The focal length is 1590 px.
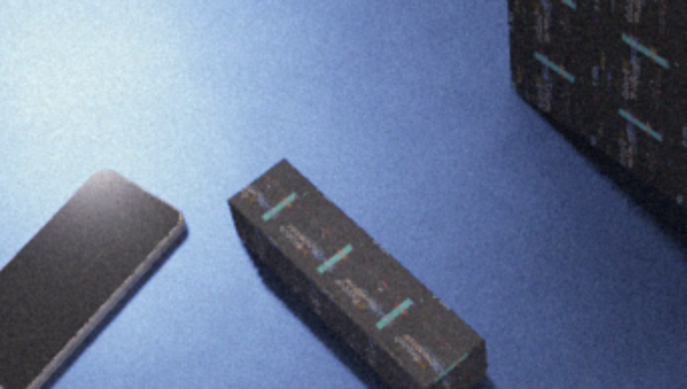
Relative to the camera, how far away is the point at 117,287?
93.9 cm

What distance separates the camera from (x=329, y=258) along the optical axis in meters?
0.897

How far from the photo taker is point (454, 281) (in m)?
0.925

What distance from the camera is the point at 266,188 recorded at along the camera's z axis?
0.930 m

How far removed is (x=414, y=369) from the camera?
0.850 metres

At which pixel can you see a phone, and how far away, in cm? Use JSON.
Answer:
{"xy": [61, 285], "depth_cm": 94.5}

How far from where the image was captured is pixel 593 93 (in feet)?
3.053
